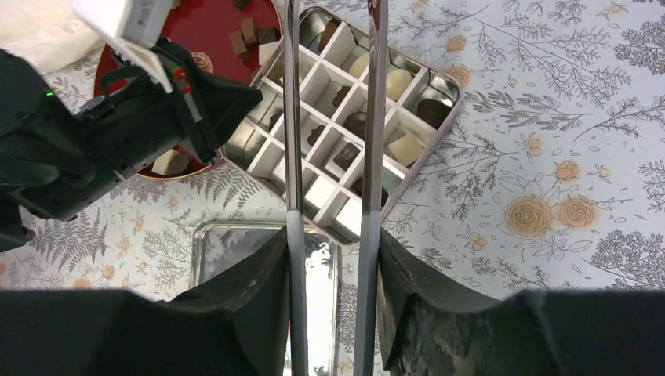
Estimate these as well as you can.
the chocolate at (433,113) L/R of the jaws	right
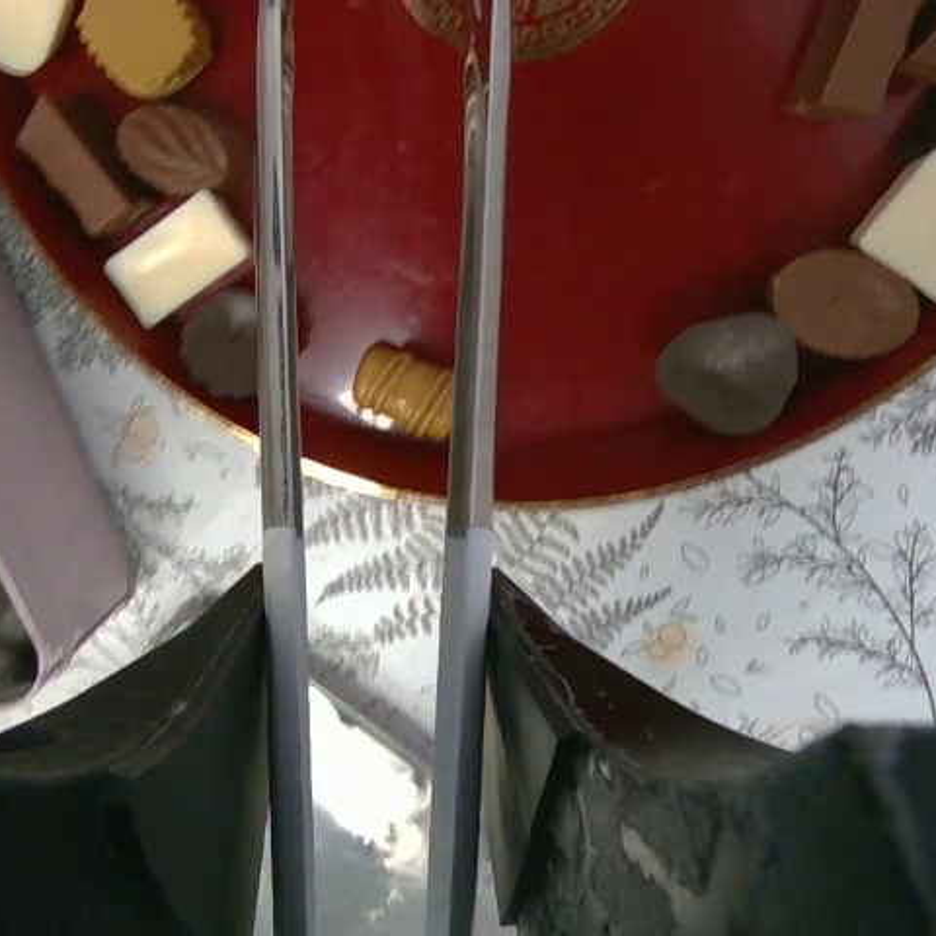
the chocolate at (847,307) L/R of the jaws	right
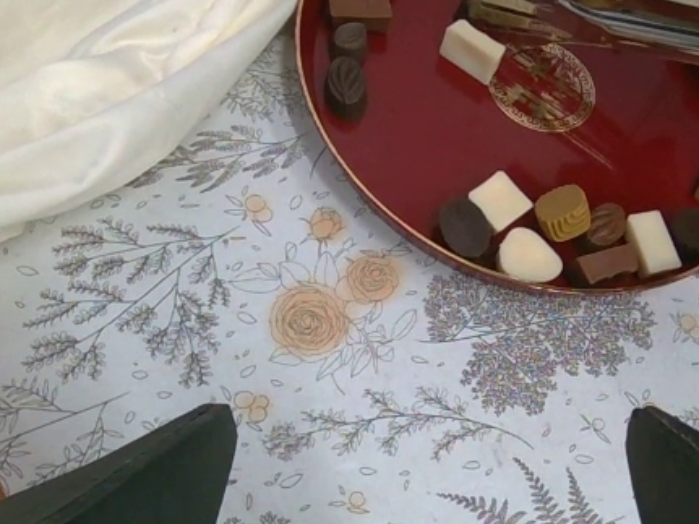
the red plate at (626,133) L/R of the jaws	right
